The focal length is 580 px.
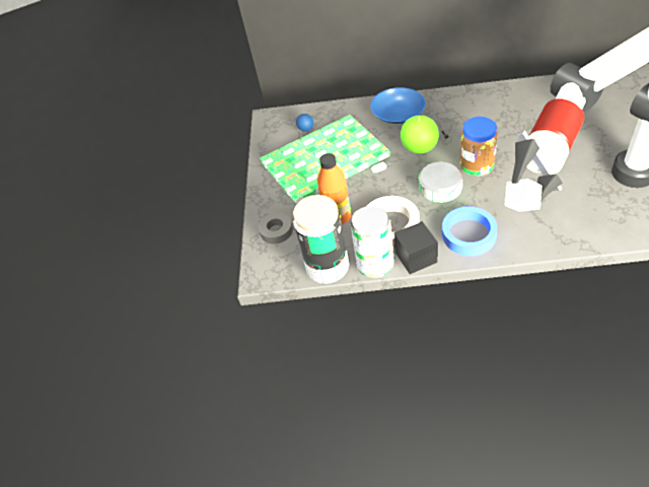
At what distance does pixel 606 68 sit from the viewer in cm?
91.6

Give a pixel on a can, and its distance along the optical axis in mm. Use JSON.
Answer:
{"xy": [440, 182], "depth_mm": 1101}

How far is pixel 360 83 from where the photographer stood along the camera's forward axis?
5.246 ft

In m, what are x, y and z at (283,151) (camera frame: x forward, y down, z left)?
(1.255, -0.198, 0.088)

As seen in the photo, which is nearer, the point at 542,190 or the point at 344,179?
the point at 542,190

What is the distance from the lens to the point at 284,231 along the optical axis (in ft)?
3.595

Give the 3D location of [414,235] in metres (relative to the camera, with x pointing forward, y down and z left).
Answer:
(0.996, -0.013, -0.157)

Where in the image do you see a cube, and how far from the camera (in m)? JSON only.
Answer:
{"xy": [523, 195], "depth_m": 0.843}

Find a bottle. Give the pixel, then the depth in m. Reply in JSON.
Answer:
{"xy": [334, 185], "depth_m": 1.033}

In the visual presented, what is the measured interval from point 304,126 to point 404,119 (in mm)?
222

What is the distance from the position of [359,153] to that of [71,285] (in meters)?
1.210

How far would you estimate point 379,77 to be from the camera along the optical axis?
62.40 inches

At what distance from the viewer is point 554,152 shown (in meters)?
0.870

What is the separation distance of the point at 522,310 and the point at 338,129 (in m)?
0.800

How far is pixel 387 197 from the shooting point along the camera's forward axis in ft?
3.640

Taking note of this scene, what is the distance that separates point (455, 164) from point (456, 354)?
638 millimetres

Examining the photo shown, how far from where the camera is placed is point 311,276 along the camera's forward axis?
1025 millimetres

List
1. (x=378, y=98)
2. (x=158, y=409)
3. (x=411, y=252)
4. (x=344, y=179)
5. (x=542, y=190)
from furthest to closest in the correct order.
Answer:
(x=158, y=409)
(x=378, y=98)
(x=344, y=179)
(x=411, y=252)
(x=542, y=190)

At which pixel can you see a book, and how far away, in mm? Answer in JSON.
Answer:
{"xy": [306, 150], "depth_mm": 1247}

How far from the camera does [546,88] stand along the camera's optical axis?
1.294 meters

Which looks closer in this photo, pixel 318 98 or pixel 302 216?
pixel 302 216
